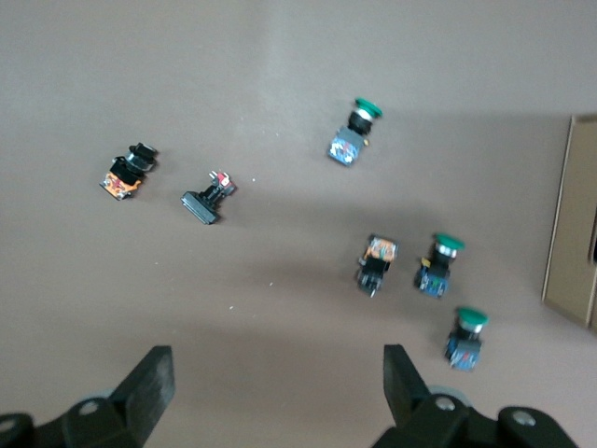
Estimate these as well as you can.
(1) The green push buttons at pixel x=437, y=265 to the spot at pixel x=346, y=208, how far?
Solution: 14.1cm
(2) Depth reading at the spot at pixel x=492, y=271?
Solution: 48.9cm
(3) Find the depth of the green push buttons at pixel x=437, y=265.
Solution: 47.2cm
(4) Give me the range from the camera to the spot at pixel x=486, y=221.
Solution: 47.7cm
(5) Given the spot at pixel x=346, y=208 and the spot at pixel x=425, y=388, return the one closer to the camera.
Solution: the spot at pixel x=425, y=388
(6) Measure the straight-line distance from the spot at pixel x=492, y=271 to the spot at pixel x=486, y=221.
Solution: 7.0cm
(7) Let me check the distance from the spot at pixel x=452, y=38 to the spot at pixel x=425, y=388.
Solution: 45.3cm
